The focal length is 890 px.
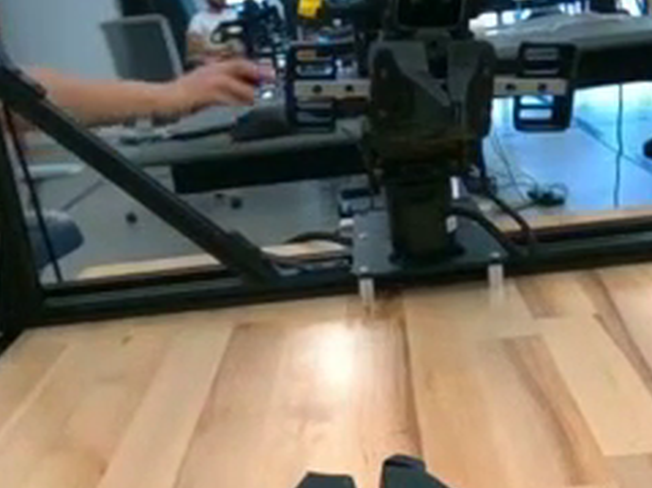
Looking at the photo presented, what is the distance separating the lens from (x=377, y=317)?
2.239 ft

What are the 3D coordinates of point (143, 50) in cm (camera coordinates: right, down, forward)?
(-95.4, -99.0, 468.1)

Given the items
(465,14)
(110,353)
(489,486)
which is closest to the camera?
(489,486)

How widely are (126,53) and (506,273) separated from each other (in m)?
4.256

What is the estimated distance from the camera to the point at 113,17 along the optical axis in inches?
198.51

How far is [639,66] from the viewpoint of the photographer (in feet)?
3.631

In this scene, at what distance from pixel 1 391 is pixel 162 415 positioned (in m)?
0.149

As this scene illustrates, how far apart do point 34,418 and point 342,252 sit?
0.322 metres

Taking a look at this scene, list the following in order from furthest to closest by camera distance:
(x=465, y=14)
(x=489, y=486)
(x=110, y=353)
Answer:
(x=110, y=353) → (x=465, y=14) → (x=489, y=486)

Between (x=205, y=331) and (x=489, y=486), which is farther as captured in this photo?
(x=205, y=331)

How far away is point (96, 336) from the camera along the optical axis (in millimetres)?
722

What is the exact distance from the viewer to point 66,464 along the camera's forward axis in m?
0.510

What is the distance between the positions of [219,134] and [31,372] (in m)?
0.718

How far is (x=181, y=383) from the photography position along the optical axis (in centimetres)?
60.6

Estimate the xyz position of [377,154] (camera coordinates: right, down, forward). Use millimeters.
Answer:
(39, -67, 696)

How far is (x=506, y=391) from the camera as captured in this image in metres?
0.531

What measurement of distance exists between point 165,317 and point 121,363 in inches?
3.72

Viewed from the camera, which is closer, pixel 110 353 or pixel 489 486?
pixel 489 486

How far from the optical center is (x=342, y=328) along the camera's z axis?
666 mm

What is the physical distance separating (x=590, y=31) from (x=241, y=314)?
681 mm

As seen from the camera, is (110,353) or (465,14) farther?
(110,353)

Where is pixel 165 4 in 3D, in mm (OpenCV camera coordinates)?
(-858, -1252, 4800)

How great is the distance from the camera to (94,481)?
1.596 feet
